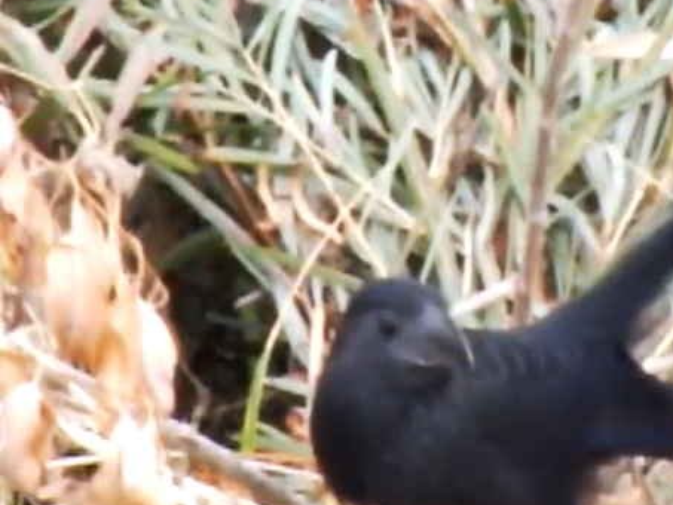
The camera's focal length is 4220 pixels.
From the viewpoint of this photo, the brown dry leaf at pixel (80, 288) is 1.3 metres away.
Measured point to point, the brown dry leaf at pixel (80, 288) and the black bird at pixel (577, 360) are 0.3 metres apart.
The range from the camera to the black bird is 1.6 metres.
